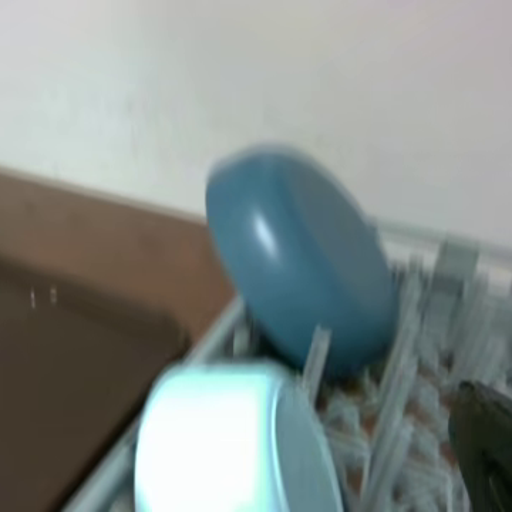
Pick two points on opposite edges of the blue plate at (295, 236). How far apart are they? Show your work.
Real size ≈ 17.9 cm
Edge pixels: (242, 154), (368, 363)
Size in the image = √((368 - 242)² + (363 - 154)²) = 244 px
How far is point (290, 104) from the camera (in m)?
0.570
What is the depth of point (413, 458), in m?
0.309
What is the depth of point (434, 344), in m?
0.427
